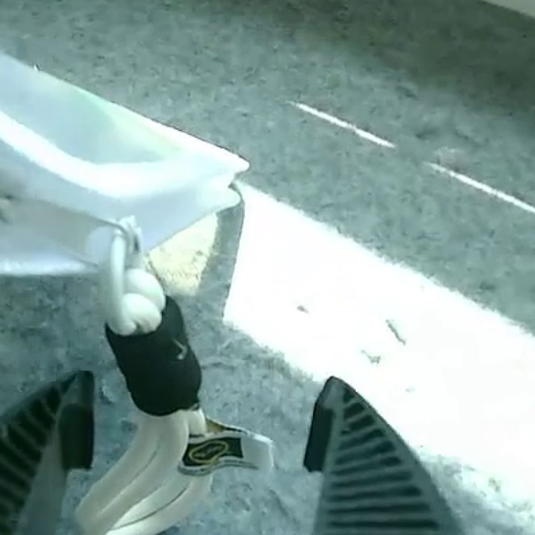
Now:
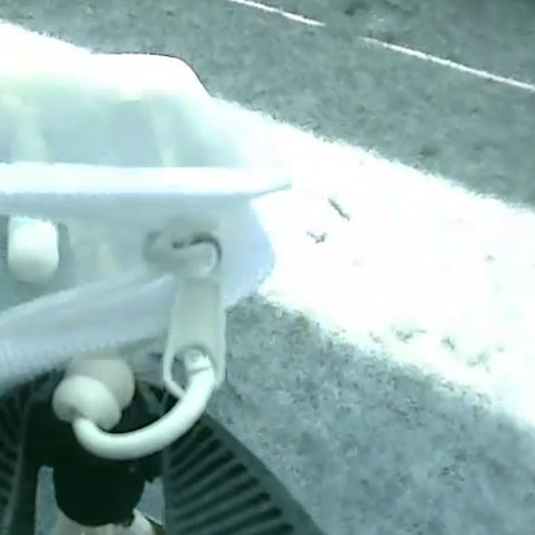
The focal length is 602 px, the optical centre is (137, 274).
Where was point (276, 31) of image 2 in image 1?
[346, 146]
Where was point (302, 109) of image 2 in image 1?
[366, 226]
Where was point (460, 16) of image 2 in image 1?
[527, 155]
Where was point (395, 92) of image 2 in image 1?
[458, 223]
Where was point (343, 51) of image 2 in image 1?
[410, 174]
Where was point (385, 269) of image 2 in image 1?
[438, 402]
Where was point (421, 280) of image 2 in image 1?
[473, 418]
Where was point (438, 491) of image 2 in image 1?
out of view
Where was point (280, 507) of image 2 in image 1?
on the gripper
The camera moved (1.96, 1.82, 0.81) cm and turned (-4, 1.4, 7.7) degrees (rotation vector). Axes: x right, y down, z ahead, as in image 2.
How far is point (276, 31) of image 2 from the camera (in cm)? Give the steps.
In image 1: (346, 146)
Lens distortion: small
Corrected for the turn = (346, 146) rotated by (4, -1.4, -7.7) degrees = (311, 76)
Parallax in y = 76 - 31 = 45 px
Pixels from centre = 76 - 274 = -198 px
Depth = (focal length * move down - pixels from centre * move ahead) / parallax = (602 * 1.82 - (-198) * 0.81) / 45 = (1095.64 - (-160.38)) / 45 = 1256.02 / 45 = 27.9 cm
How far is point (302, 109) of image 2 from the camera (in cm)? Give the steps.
In image 1: (366, 226)
Lens distortion: small
Corrected for the turn = (366, 226) rotated by (4, -1.4, -7.7) degrees = (340, 155)
Parallax in y = 155 - 109 = 46 px
Pixels from centre = 155 - 274 = -119 px
Depth = (focal length * move down - pixels from centre * move ahead) / parallax = (602 * 1.82 - (-119) * 0.81) / 46 = (1095.64 - (-96.39)) / 46 = 1192.03 / 46 = 25.9 cm
